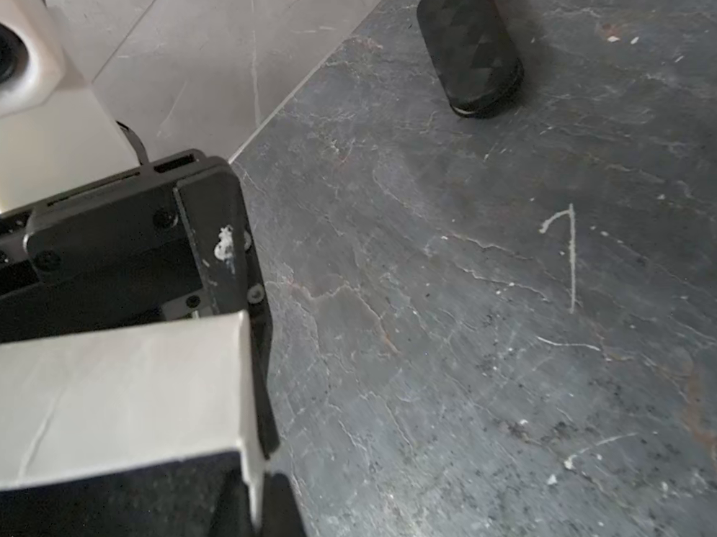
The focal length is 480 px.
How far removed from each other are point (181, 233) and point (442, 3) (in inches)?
14.68

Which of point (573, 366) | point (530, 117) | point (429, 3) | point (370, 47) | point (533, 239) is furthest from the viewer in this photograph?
point (370, 47)

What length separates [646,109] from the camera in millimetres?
345

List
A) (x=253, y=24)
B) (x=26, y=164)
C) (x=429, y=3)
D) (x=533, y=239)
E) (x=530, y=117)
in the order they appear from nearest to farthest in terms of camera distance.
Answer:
(x=26, y=164)
(x=533, y=239)
(x=530, y=117)
(x=429, y=3)
(x=253, y=24)

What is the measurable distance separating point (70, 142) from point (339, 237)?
1.078 ft

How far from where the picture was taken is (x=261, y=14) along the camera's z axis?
0.593m

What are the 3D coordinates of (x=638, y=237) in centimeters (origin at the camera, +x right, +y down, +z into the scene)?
(16.0, -1.9, 32.2)

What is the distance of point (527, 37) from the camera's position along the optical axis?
1.374 feet

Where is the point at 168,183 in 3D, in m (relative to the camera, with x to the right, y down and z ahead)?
(-0.062, -0.026, 0.148)

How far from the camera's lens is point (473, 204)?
0.391m

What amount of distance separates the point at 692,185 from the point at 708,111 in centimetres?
4.6

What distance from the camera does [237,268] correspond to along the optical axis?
0.460ft

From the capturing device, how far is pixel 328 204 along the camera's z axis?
0.484 meters

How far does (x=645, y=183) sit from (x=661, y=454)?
0.144 m

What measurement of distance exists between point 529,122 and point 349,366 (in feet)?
0.732

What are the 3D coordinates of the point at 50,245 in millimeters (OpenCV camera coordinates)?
(-97, -6, 137)

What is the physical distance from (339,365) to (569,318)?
0.170 metres

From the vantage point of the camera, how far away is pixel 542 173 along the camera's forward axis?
0.369 m

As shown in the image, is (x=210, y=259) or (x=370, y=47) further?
(x=370, y=47)

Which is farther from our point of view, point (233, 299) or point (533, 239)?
point (533, 239)

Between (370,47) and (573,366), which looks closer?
(573,366)

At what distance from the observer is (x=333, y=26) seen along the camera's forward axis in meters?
0.640

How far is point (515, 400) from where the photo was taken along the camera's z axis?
12.88 inches
